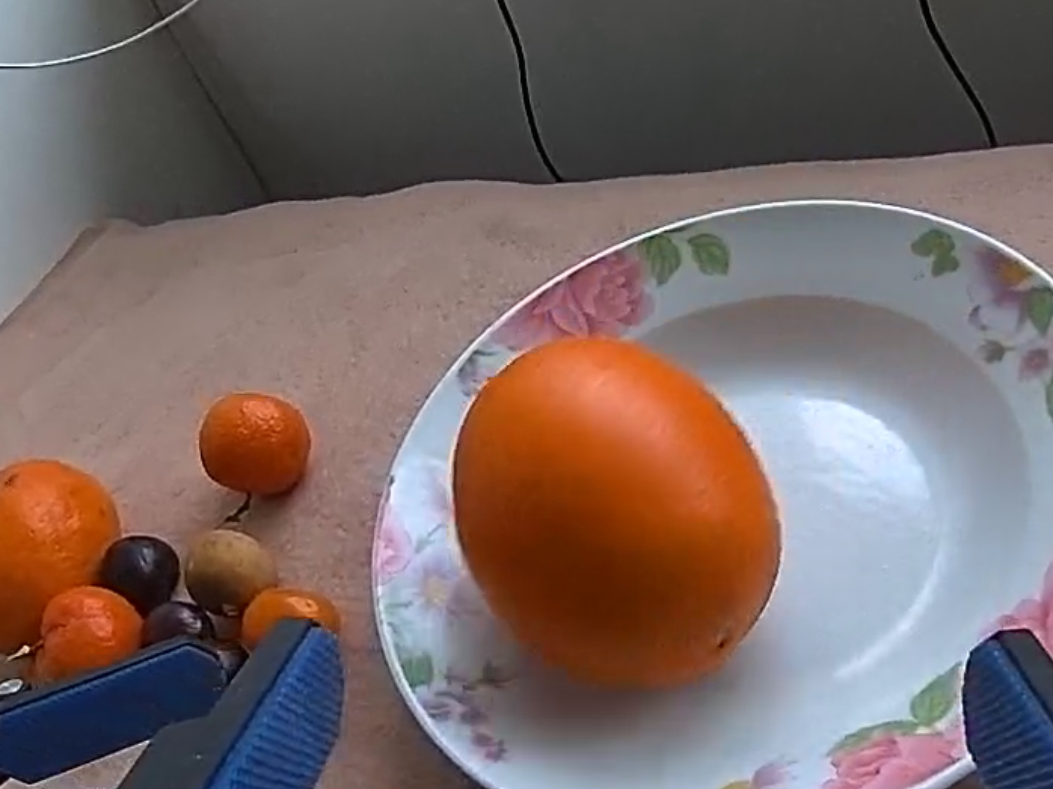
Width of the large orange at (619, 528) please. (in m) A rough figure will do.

0.07 metres

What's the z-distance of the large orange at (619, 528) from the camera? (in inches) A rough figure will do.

7 inches

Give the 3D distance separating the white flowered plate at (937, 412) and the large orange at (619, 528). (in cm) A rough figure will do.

10 centimetres

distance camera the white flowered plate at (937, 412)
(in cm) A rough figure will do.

22 centimetres

